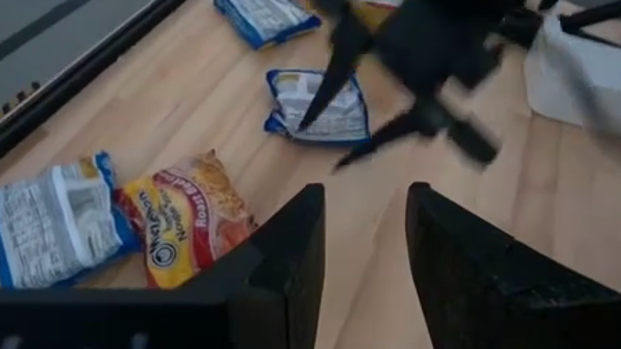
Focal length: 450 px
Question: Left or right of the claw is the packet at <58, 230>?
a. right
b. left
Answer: b

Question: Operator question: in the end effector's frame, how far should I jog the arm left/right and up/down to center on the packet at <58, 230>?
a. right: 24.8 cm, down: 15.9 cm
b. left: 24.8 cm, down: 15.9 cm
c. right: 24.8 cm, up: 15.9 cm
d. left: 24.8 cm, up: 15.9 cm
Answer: b

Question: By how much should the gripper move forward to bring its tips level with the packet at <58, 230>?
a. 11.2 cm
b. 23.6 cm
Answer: b

